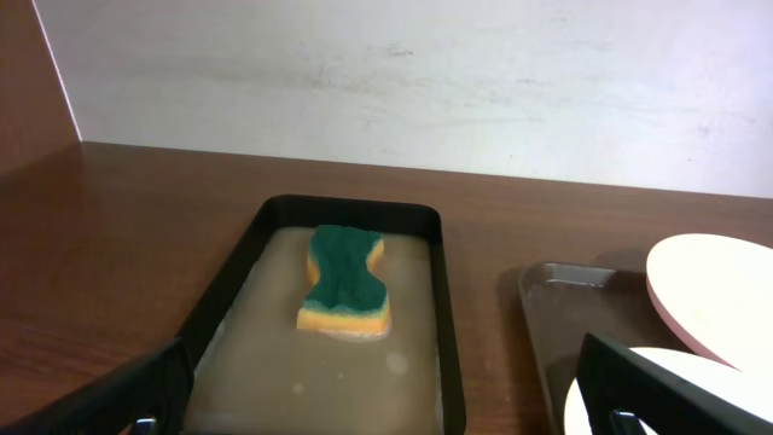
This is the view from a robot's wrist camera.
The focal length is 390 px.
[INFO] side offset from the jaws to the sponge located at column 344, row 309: 3 cm to the left
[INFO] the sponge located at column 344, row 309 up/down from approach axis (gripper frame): 13 cm down
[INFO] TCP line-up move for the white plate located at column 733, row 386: 25 cm to the right and 16 cm down
